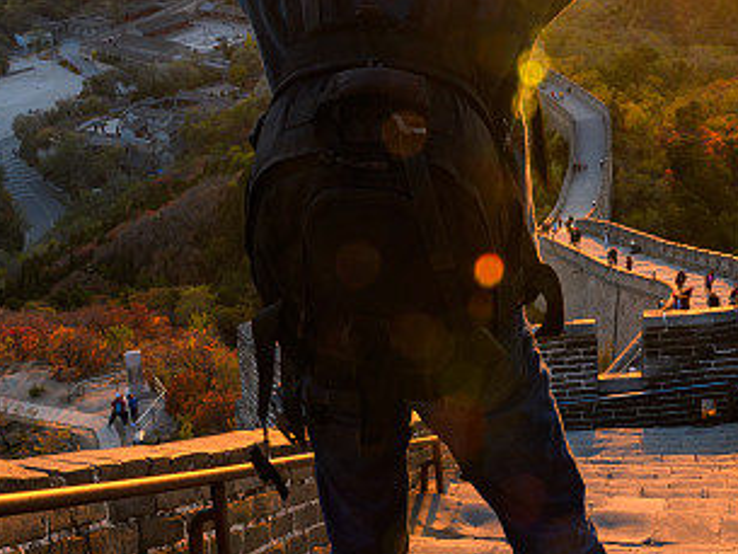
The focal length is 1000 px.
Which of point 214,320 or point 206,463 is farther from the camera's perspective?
point 214,320

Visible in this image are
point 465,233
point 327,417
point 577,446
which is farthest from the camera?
point 577,446

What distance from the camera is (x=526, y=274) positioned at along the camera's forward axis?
5.47 ft

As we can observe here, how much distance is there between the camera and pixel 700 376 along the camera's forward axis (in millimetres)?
11967

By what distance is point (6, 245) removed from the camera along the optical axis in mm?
29877

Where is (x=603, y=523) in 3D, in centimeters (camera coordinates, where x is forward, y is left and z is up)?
(542, -127, -131)

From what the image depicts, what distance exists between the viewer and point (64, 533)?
3.20 m

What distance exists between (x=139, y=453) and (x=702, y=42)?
44.9m

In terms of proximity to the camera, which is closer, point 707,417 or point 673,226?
point 707,417

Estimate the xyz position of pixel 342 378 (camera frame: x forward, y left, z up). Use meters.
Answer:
(1.68, 0.04, -0.16)

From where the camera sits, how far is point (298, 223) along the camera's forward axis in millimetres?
1582

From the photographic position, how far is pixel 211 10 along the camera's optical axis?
156 feet

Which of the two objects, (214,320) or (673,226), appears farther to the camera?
(673,226)

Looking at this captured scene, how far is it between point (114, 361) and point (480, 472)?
1422cm

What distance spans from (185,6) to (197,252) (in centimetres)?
2725

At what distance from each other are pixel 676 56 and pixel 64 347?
29.2 metres

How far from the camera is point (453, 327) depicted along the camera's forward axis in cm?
157

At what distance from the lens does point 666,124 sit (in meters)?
27.9

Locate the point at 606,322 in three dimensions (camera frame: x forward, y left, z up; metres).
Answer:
(18.16, -4.38, -0.84)

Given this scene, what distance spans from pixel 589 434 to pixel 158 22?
125ft

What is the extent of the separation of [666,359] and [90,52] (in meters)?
35.9

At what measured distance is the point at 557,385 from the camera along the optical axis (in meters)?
11.7

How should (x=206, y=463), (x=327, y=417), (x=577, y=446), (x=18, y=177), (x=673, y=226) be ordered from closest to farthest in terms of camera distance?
1. (x=327, y=417)
2. (x=206, y=463)
3. (x=577, y=446)
4. (x=673, y=226)
5. (x=18, y=177)
